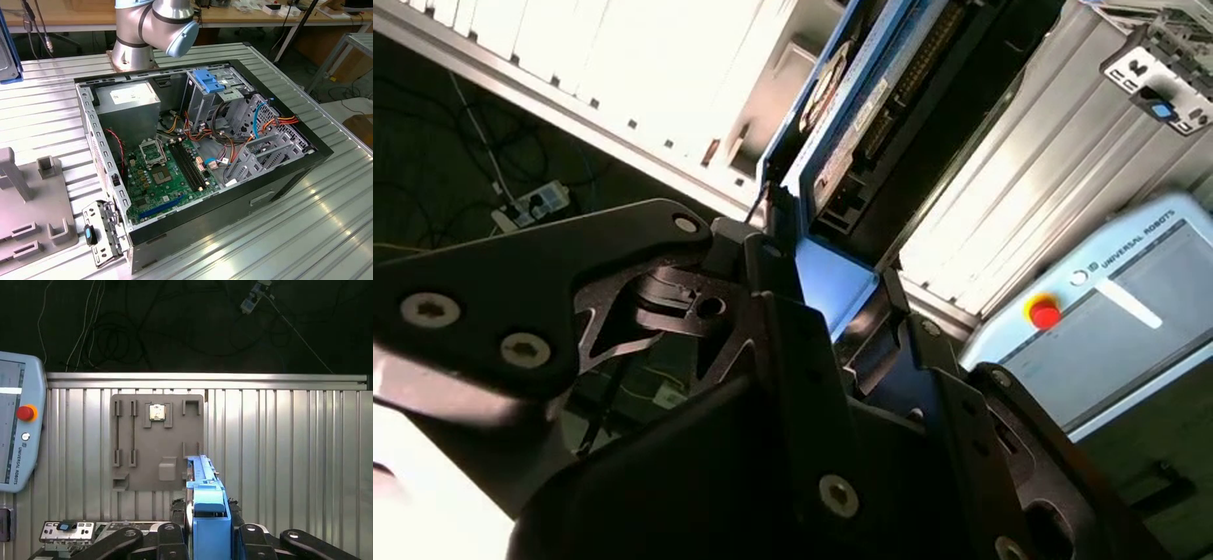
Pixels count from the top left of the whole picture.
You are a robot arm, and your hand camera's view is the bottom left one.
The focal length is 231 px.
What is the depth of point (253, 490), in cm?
53.2
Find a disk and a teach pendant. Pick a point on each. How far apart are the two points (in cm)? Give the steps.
Disk: pixel (204, 484), depth ≈ 15.3 cm
Teach pendant: pixel (17, 426), depth ≈ 48.5 cm
Gap across the image ≈ 37.2 cm
Depth gap = 48.5 - 15.3 = 33.2 cm
Total distance = √(gap across the image² + depth gap²) = √(37.2² + 33.2²) = 49.9 cm
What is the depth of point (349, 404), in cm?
54.0
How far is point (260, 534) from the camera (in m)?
0.106
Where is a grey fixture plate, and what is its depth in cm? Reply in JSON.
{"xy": [157, 443], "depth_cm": 51.9}
